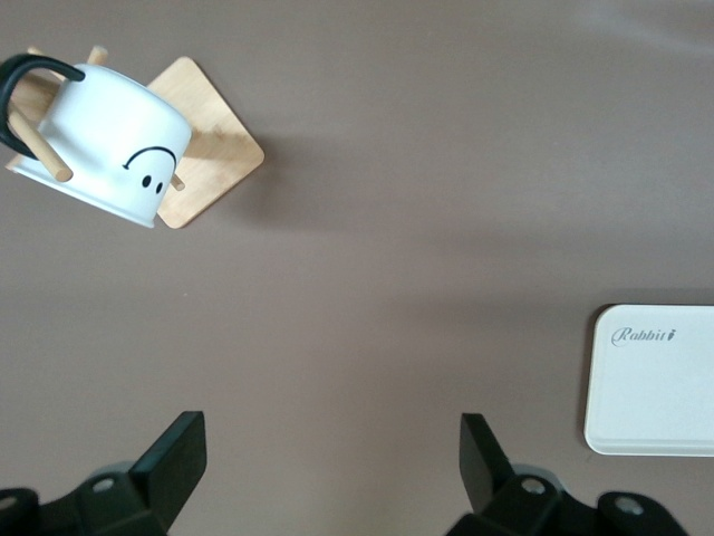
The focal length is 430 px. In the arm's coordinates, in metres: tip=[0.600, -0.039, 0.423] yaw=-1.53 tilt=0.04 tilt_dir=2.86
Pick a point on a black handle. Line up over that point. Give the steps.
Black handle: pixel (20, 64)
Where the gripper would land: (357, 279)
Gap right in the picture ≈ -0.197 m
Gap up in the picture ≈ 0.180 m
Picture right, in the arm's axes = (cos(yaw), sin(yaw)) = (cos(-1.53), sin(-1.53)) = (0.041, -0.999)
Picture up, in the arm's axes = (-sin(yaw), cos(yaw)) = (0.999, 0.041)
Move = gap right × picture right + gap up × picture up = -0.197 × (0.041, -0.999) + 0.180 × (0.999, 0.041) = (0.172, 0.204) m
New position = tip + move = (0.600, -0.039) + (0.172, 0.204) = (0.772, 0.165) m
Distance to move = √(0.172² + 0.204²) = 0.267 m
Already lined up (within 0.02 m)? 0.267 ≥ 0.02, so no
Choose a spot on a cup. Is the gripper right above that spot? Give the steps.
Cup: pixel (123, 140)
Where the gripper would land: (357, 279)
Gap right in the picture ≈ -0.150 m
Gap up in the picture ≈ 0.137 m
Picture right, in the arm's axes = (cos(yaw), sin(yaw)) = (cos(-1.53), sin(-1.53)) = (0.041, -0.999)
Picture up, in the arm's axes = (-sin(yaw), cos(yaw)) = (0.999, 0.041)
Move = gap right × picture right + gap up × picture up = -0.150 × (0.041, -0.999) + 0.137 × (0.999, 0.041) = (0.131, 0.155) m
New position = tip + move = (0.600, -0.039) + (0.131, 0.155) = (0.731, 0.116) m
Distance to move = √(0.131² + 0.155²) = 0.203 m
Lined up (within 0.02 m)? 0.203 ≥ 0.02, so no
